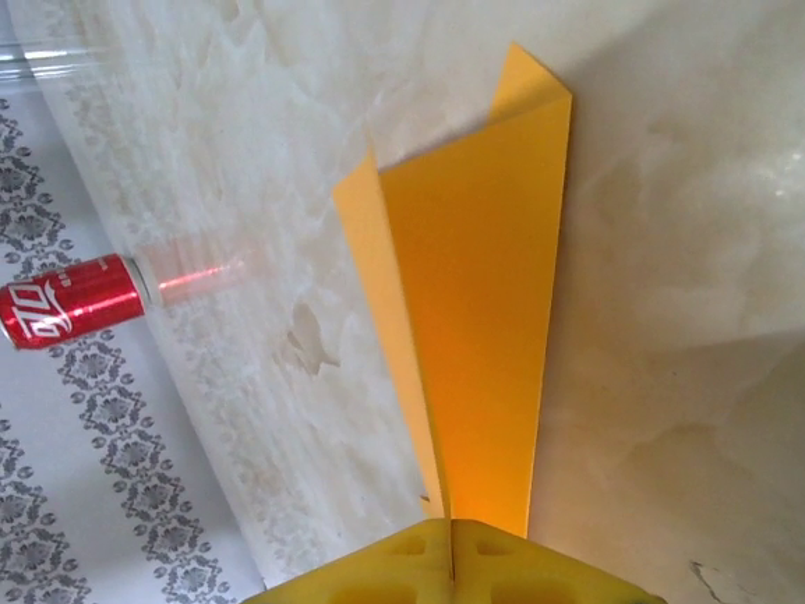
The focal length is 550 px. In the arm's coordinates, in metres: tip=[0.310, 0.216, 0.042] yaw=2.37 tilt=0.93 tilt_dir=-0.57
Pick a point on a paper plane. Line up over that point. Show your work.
Paper plane: pixel (479, 279)
Going straight down, the gripper lands at: (575, 461)
Offset right in the image ~ -0.026 m
Offset up in the image ~ 0.032 m
Image right, in the arm's axes = (cos(yaw), sin(yaw)) = (cos(2.37), sin(2.37)) = (-0.717, 0.697)
Image up, in the arm's axes = (-sin(yaw), cos(yaw)) = (-0.697, -0.717)
Move = offset right * image right + offset up * image up = -0.026 * (-0.717, 0.697) + 0.032 * (-0.697, -0.717) = (-0.004, -0.041) m
Target = tip + move = (0.310, 0.216) + (-0.004, -0.041) = (0.306, 0.175) m
Length of the move = sqrt((-0.004)**2 + (-0.041)**2) = 0.041 m
Lined up before the move (within 0.02 m)? 0.041 >= 0.02, so no
